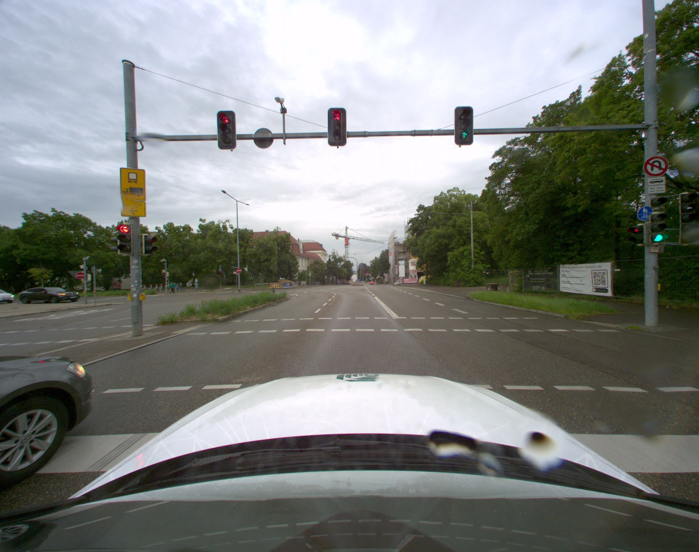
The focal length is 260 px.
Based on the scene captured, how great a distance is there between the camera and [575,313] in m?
9.67

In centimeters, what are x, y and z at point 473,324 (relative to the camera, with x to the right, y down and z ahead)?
(381, 157, 833)

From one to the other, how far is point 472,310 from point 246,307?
35.2 feet

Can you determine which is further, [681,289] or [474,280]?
[474,280]

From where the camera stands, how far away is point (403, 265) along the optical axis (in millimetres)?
71863

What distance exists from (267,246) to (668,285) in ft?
164

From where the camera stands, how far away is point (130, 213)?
7515 millimetres

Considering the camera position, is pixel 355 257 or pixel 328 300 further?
pixel 355 257

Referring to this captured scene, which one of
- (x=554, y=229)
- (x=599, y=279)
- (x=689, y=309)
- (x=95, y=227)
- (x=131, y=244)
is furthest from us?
(x=131, y=244)

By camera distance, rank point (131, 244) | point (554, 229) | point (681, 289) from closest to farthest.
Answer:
point (681, 289), point (554, 229), point (131, 244)

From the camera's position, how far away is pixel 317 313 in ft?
35.7

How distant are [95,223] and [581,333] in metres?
67.3

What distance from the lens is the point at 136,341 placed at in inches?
275

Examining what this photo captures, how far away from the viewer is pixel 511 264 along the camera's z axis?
21.0m

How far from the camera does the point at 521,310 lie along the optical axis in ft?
38.6

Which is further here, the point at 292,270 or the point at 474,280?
the point at 292,270

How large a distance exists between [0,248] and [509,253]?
68.9 meters

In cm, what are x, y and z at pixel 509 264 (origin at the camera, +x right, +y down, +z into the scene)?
(1268, -79, 2147)

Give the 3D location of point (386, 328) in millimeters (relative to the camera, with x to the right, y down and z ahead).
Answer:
(944, 1553, 7600)

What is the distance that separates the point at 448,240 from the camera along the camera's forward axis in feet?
123

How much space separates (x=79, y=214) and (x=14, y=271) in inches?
558

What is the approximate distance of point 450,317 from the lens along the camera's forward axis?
9.73m

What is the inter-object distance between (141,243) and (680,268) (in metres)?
68.7
